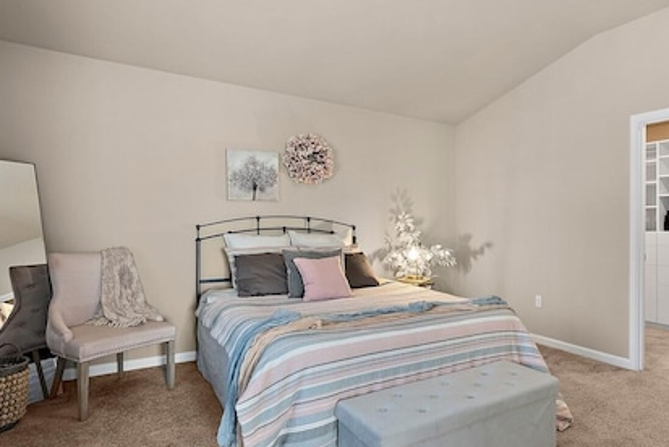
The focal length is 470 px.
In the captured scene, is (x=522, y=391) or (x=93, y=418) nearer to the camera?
(x=522, y=391)

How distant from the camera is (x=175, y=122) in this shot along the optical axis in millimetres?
4163

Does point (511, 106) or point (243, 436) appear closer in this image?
point (243, 436)

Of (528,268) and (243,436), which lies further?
(528,268)

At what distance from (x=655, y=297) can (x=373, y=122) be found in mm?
3729

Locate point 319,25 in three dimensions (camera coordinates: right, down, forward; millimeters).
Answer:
(-87, -1473, 3506)

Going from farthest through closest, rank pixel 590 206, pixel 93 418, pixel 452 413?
1. pixel 590 206
2. pixel 93 418
3. pixel 452 413

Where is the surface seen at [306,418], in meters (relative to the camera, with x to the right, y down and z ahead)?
(-0.11, 0.87, 2.14)

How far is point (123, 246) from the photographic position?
3.97 meters

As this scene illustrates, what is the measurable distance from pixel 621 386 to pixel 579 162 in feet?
6.30

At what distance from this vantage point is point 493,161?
4.95 meters

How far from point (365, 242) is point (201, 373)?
1986 millimetres

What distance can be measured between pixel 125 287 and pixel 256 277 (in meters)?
0.93

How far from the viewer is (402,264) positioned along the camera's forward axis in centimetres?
480

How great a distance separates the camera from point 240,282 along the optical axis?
381 cm

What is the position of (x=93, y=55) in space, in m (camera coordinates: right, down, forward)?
(-1.80, -1.28, 3.88)

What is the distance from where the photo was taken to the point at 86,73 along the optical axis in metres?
3.91

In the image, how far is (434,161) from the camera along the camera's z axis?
5.42m

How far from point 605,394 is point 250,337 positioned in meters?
2.44

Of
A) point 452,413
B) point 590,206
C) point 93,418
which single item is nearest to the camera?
point 452,413

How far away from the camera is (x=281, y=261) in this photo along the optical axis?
3.92m

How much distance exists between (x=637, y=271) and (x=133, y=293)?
12.9ft

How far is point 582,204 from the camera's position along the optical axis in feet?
12.8
